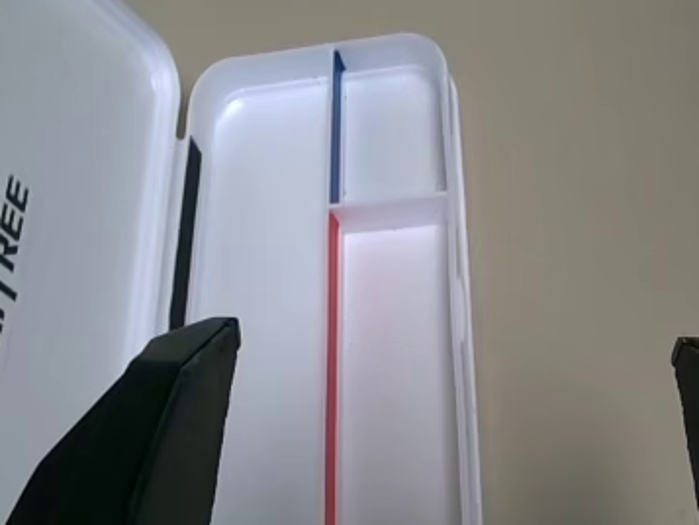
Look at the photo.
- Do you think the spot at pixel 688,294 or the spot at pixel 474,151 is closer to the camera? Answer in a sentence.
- From the camera's viewpoint, the closer of the spot at pixel 688,294 and the spot at pixel 474,151 is the spot at pixel 688,294.
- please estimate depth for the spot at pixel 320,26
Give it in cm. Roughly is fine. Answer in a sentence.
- The spot at pixel 320,26 sits 29 centimeters from the camera.
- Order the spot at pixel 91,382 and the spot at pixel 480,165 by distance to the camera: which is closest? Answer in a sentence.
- Looking at the spot at pixel 91,382 and the spot at pixel 480,165, the camera sits closer to the spot at pixel 91,382.
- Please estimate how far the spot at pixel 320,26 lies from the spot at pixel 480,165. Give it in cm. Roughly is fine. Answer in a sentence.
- distance from the spot at pixel 320,26 to the spot at pixel 480,165 is roughly 9 centimeters
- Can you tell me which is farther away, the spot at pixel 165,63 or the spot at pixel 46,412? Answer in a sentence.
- Ranking the spot at pixel 165,63 and the spot at pixel 46,412 by depth, the farther comes out as the spot at pixel 165,63.
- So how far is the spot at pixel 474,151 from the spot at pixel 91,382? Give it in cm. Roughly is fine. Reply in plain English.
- Straight-line distance, the spot at pixel 474,151 to the spot at pixel 91,382: 13 centimeters.
